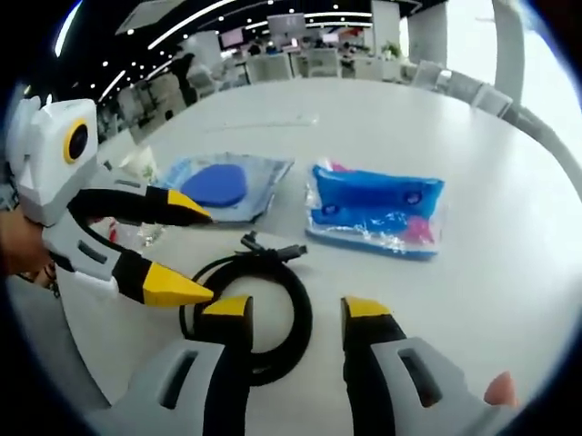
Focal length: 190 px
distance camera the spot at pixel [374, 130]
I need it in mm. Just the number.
319
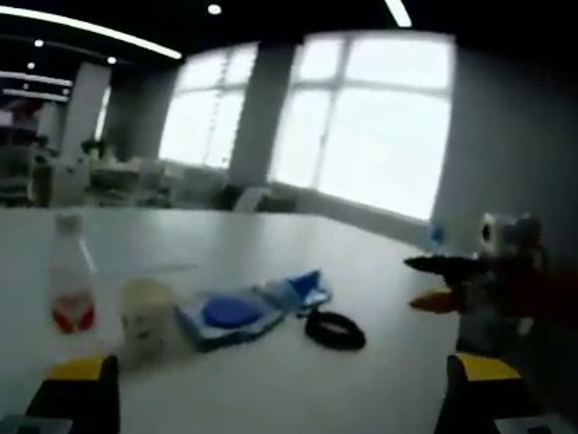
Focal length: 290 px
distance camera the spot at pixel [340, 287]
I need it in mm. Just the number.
739
